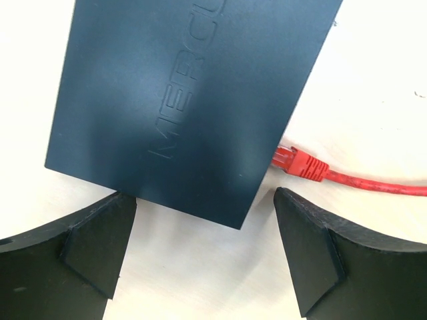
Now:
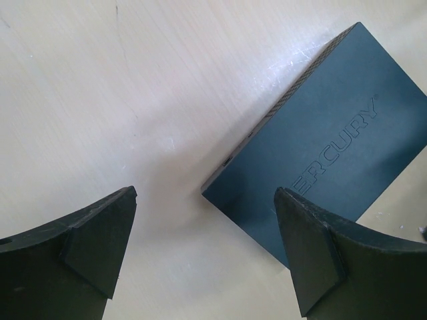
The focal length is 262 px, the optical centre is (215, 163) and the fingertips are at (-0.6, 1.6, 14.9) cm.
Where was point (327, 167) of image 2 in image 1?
[204, 53]
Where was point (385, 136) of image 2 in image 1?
out of view
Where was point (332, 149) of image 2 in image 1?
[199, 19]
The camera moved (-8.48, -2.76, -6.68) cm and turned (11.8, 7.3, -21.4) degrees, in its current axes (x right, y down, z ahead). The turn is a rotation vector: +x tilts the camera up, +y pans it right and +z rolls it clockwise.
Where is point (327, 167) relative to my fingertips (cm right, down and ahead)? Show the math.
In image 1: (204, 53)
Lens distortion: small
Without the rotation = (204, 53) rotated by (-11.8, -7.3, 21.4) degrees = (202, 108)
Parallax in x = 202 - 327 = -125 px
Pixels from centre = 202 - 215 = -13 px
Depth = (focal length × move right - pixels from centre × move ahead) / parallax = (262 × (-8.48) - (-13) × (-6.68)) / (-125) = (-2221.76 - 86.84) / (-125) = -2308.6 / (-125) = 18.5 cm
Right of the camera = (x - centre x) × depth / focal length = (327 - 215) × 18.5 / 262 = 7.9 cm
Down from the camera = (y - centre y) × depth / focal length = (167 - 163) × 18.5 / 262 = 0.3 cm
From the fingertips = (right, down, depth) - fingertips = (7.9, 0.3, 18.5) - (-0.6, 1.6, 14.9) = (8.5, -1.3, 3.6) cm
If I closed now, would that point be between the fingertips? no
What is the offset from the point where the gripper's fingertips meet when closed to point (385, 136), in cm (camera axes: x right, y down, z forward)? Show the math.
In image 1: out of view, so can't triangulate
Depth ≈ 18.7 cm
Right of the camera ≈ 12.3 cm
Down from the camera ≈ -2.0 cm
From the fingertips = (right, down, depth) - fingertips = (12.3, -2.0, 18.7) - (-0.6, 1.6, 14.9) = (12.9, -3.6, 3.8) cm
If I closed now, would that point be between the fingertips? no
